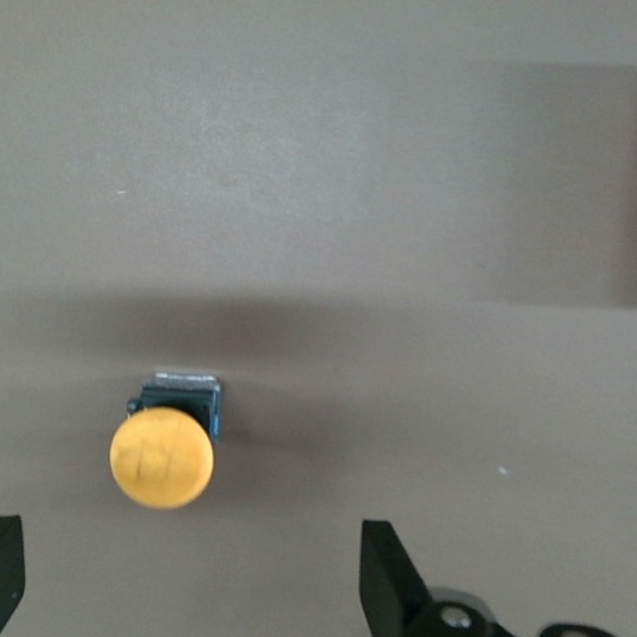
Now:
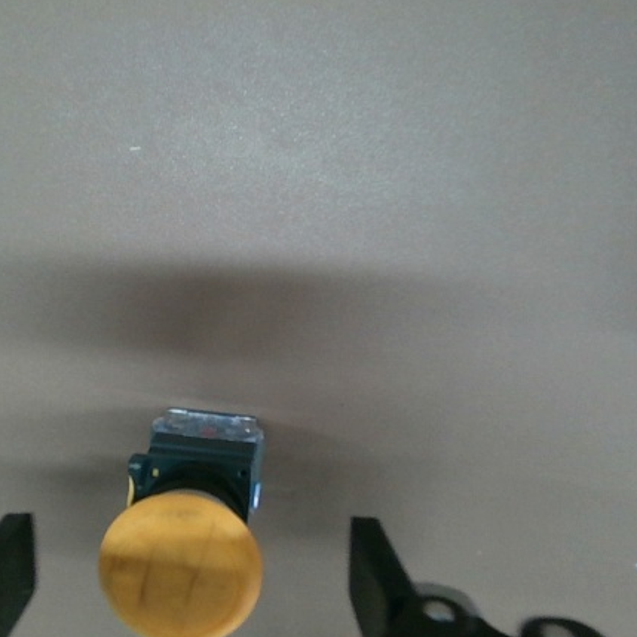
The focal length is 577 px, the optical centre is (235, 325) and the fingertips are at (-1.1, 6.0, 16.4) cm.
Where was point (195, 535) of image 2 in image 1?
[169, 430]
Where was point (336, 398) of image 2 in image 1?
[273, 360]
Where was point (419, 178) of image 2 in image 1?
[319, 202]
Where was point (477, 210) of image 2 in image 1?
[360, 221]
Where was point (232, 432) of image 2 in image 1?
[199, 385]
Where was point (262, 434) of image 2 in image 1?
[219, 385]
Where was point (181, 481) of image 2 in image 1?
[161, 406]
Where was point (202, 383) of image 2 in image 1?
[177, 354]
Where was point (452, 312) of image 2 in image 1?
[350, 294]
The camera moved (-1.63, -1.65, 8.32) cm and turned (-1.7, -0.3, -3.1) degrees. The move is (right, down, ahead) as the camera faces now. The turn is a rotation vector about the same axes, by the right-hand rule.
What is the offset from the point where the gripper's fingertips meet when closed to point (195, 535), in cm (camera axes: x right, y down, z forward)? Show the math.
Same point in image 1: (169, 430)
Lens distortion: small
With the camera's turn undone = (169, 430) rotated by (1.7, 0.3, 3.1) degrees = (167, 409)
Shift in y = 409 - 535 = -126 px
Pixels from centre = 409 - 325 = 84 px
Depth = (focal length * move down - pixels from centre * move ahead) / shift = (577 * (-1.65) - 84 * 8.32) / (-126) = (-952.05 - 698.88) / (-126) = -1650.93 / (-126) = 13.1 cm
Right of the camera = (x - centre x) * depth / focal length = (195 - 235) * 13.1 / 577 = -0.9 cm
Down from the camera = (y - centre y) * depth / focal length = (535 - 325) * 13.1 / 577 = 4.8 cm
Offset = (right, down, depth) - fingertips = (-0.9, 4.8, 13.1) - (-1.1, 6.0, 16.4) = (0.2, -1.2, -3.3) cm
Between the fingers? maybe
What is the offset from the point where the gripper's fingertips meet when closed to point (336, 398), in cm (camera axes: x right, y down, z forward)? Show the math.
Same point in image 1: (273, 360)
Lens distortion: small
With the camera's turn undone = (273, 360) rotated by (1.7, 0.3, 3.1) degrees = (274, 345)
Shift in x = 274 - 336 = -62 px
Pixels from centre = 274 - 235 = 39 px
Depth = (focal length * move right - pixels from centre * move ahead) / shift = (577 * (-1.63) - 39 * 8.32) / (-62) = (-940.51 - 324.48) / (-62) = -1264.99 / (-62) = 20.4 cm
Right of the camera = (x - centre x) * depth / focal length = (336 - 235) * 20.4 / 577 = 3.6 cm
Down from the camera = (y - centre y) * depth / focal length = (398 - 325) * 20.4 / 577 = 2.6 cm
Offset = (right, down, depth) - fingertips = (3.6, 2.6, 20.4) - (-1.1, 6.0, 16.4) = (4.7, -3.4, 4.0) cm
Between the fingers? no
